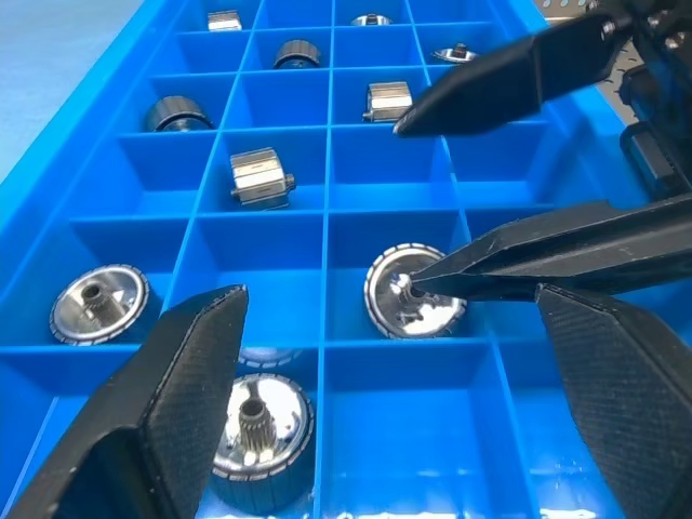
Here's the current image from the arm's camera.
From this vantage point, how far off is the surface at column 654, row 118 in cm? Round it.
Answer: Roughly 12cm.
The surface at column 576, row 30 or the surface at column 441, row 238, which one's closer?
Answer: The surface at column 576, row 30.
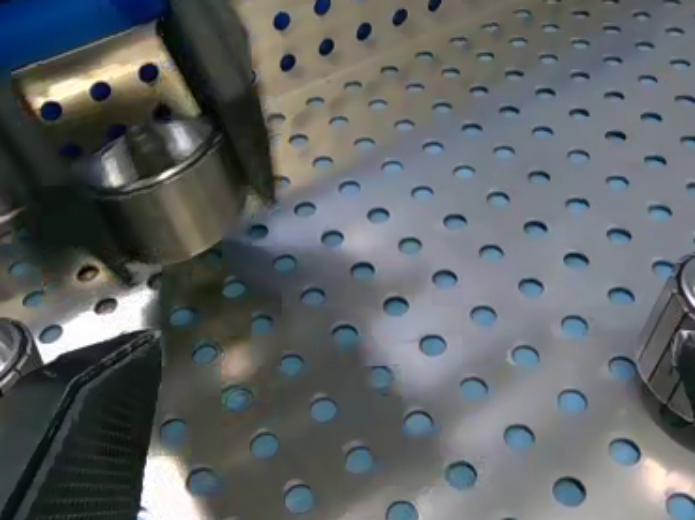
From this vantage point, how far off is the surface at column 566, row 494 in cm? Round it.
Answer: Roughly 15cm.
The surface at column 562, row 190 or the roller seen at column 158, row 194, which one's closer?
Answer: The roller seen at column 158, row 194.
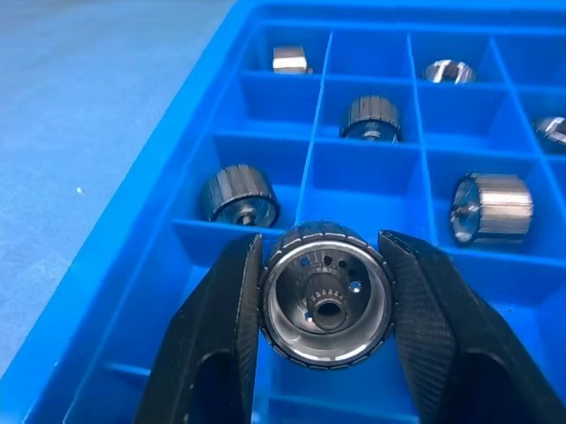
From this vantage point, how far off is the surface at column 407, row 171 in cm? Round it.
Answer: Roughly 17cm.
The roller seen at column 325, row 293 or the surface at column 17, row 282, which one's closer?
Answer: The roller seen at column 325, row 293.
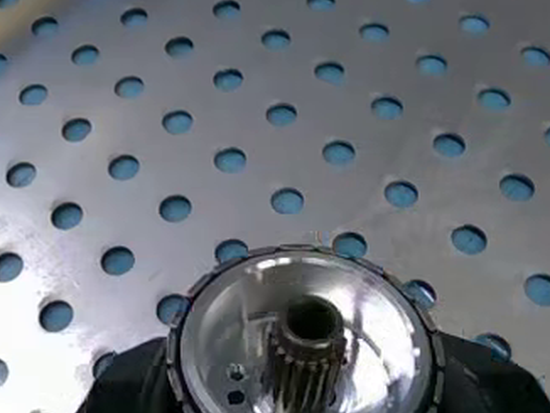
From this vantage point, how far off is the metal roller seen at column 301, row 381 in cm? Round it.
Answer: Roughly 8cm.
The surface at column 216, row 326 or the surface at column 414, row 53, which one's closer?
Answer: The surface at column 216, row 326.
